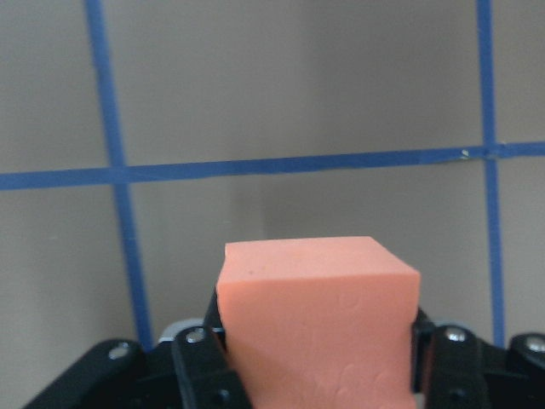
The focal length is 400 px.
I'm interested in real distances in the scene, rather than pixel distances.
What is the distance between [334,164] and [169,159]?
4.04 inches

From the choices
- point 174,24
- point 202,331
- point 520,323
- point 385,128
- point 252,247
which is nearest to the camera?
point 202,331

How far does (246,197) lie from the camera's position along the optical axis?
0.820 ft

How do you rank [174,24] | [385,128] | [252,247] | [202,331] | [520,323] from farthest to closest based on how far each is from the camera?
[520,323], [385,128], [174,24], [252,247], [202,331]

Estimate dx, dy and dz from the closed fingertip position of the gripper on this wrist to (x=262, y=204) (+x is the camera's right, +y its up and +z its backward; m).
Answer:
(-0.022, 0.038, -0.092)

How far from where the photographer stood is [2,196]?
23.2cm

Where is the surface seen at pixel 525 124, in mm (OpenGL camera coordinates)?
(168, 54, -271)

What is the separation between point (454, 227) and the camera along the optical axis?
26.9cm

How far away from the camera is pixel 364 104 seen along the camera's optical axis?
256 millimetres

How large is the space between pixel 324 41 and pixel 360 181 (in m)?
0.091

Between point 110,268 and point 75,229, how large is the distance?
0.102 feet

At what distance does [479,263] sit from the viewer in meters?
0.273

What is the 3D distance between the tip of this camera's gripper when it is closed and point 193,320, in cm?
11.7

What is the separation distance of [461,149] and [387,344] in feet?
0.654

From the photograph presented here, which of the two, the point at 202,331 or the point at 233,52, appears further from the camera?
the point at 233,52

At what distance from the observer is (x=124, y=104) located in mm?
237

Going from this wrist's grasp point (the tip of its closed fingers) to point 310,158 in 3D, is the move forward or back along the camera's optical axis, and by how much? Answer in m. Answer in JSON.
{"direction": "forward", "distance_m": 0.094}

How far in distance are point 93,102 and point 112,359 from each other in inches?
7.09

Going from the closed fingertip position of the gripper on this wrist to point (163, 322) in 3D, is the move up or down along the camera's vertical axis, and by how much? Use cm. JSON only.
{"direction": "down", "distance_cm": 3.6}

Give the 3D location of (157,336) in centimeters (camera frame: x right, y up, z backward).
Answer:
(-7.6, -8.3, -24.8)

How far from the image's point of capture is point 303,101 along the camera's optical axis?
0.250 meters

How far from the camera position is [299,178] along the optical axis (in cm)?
25.3

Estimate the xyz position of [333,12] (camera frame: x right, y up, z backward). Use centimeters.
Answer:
(3.4, 11.9, -24.9)

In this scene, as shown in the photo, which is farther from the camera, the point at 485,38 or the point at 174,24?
the point at 485,38

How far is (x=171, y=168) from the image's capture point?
24.3cm

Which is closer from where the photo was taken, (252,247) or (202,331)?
(202,331)

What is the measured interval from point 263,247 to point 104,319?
0.149m
